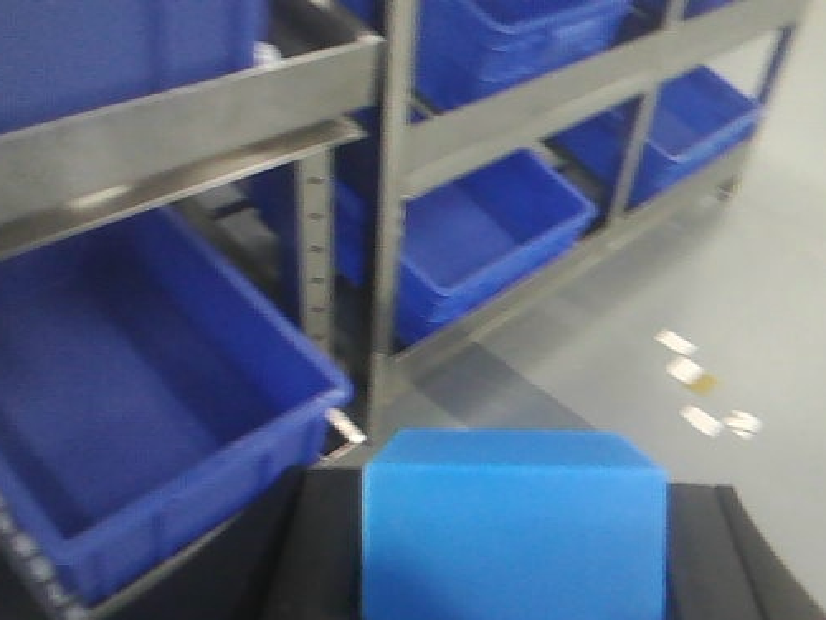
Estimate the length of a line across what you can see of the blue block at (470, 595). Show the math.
Real size: about 3.5 cm
Edges: (362, 594), (662, 598)
Size in the image = sqrt((662 - 362)^2 + (598 - 594)^2) = 300 px
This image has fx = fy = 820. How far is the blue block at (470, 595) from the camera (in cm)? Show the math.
Distance = focal length * real size / size in the image = 820 * 3.5 / 300 = 9.6 cm
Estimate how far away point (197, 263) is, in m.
1.007
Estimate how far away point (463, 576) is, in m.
0.096
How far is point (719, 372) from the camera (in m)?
1.644
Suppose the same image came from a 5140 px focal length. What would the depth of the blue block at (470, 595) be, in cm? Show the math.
Distance = focal length * real size / size in the image = 5140 * 3.5 / 300 = 60.0 cm
